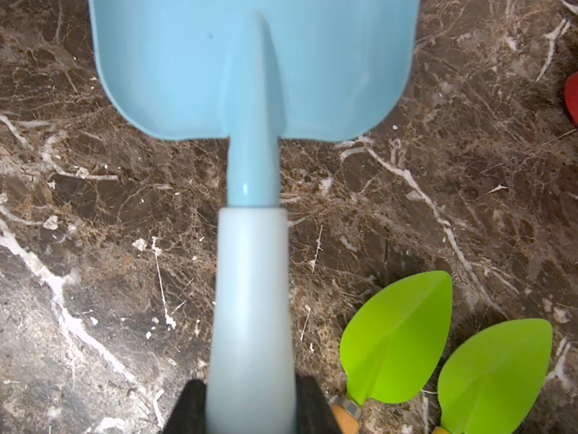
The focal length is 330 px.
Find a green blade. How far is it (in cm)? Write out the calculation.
Location: (395, 334)
Edges: (341, 341), (447, 335)
Size in pixels = sqrt((447 - 341)^2 + (341 - 335)^2) = 106 px
Actual size ≈ 8.1 cm
Distance from the camera = focal length * actual size / size in pixels = 330 * 8.1 / 106 = 25.2 cm
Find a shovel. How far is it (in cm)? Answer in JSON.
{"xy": [254, 17], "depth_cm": 8.9}
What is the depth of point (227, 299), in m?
0.075
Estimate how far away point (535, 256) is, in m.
0.279
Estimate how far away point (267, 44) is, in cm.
8.8
